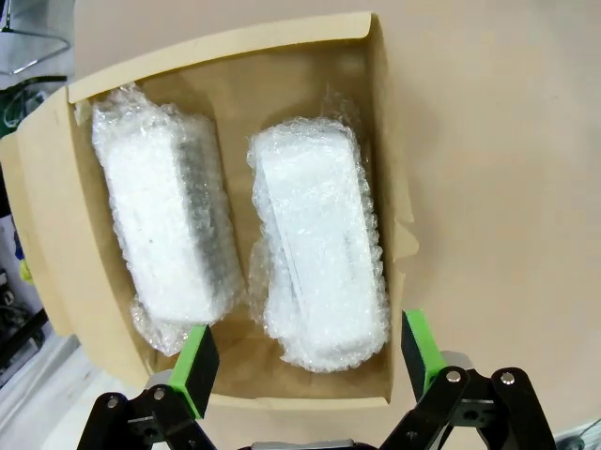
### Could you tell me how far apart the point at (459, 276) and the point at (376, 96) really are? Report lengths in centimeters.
About 17.1 cm, straight-line.

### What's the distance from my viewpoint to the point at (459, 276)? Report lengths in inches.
I'd say 10.5 in.

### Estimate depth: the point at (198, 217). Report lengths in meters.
Estimated at 0.209 m.

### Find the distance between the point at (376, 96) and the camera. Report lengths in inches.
7.0 in, roughly.

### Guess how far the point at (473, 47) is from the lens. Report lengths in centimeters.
Estimated at 20.2 cm.

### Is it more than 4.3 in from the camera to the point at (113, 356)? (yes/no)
Yes

